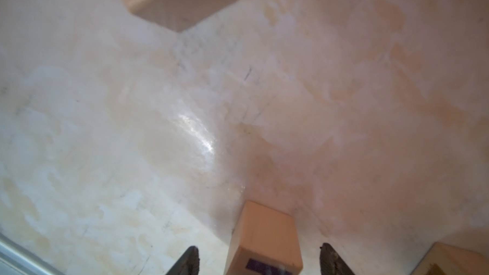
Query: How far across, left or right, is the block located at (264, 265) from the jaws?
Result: 0.003 meters right.
